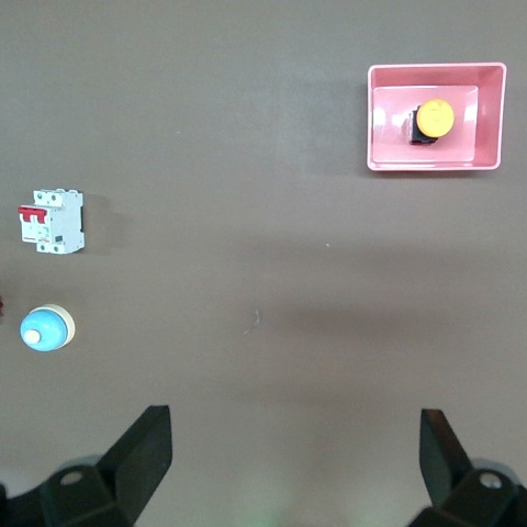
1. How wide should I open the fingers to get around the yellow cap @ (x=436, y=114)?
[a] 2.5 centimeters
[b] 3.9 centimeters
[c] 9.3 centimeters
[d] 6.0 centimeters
b
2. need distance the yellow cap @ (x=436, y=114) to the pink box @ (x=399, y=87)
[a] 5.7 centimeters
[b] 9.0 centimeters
b
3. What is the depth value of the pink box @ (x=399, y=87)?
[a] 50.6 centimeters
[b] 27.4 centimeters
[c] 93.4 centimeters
a
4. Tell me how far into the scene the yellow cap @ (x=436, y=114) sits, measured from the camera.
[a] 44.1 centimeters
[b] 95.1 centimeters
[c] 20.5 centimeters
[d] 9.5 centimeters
a
